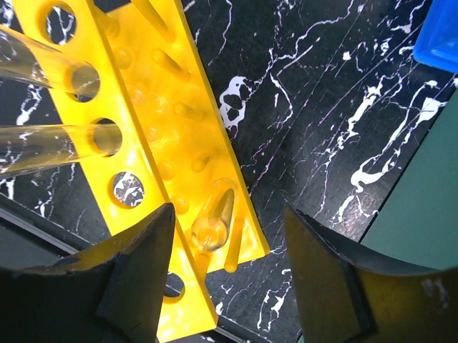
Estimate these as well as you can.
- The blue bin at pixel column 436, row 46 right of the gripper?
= yes
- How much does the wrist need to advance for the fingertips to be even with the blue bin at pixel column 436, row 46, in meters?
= 0.113
